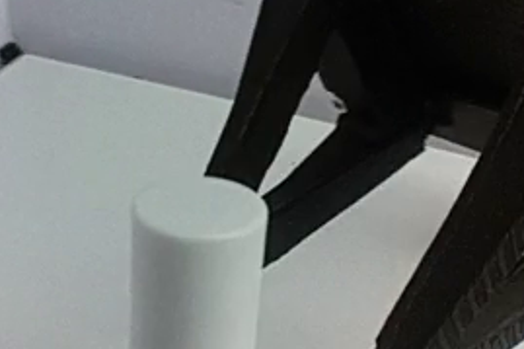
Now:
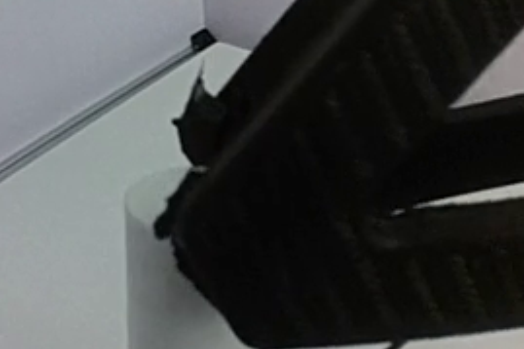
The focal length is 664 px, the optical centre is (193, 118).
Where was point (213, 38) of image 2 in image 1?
[20, 50]
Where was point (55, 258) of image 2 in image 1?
out of view
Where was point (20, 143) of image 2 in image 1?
out of view
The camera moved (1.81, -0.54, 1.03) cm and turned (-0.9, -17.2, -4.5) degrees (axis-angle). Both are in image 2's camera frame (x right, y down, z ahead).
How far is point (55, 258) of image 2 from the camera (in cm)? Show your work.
Same point in image 1: out of view, so can't triangulate
Estimated depth ≈ 54.3 cm
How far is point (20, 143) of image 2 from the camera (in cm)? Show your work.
Same point in image 1: out of view, so can't triangulate
Estimated depth ≈ 70.2 cm
